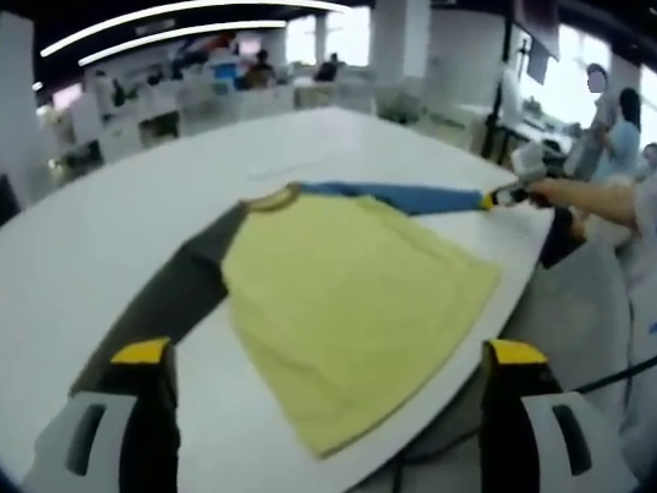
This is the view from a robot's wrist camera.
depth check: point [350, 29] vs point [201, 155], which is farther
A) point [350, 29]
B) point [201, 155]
A
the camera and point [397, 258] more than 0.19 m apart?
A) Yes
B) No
A
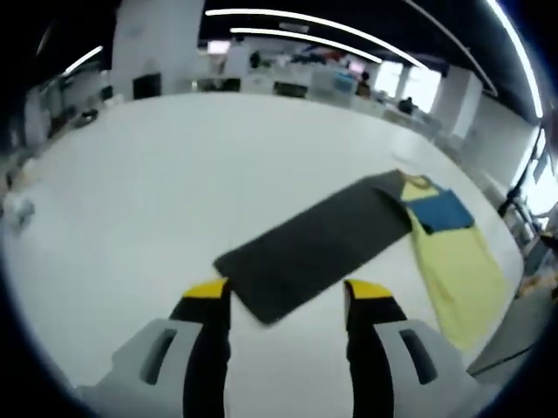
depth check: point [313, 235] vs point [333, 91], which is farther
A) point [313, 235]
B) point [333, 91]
B
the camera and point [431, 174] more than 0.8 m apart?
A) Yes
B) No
B
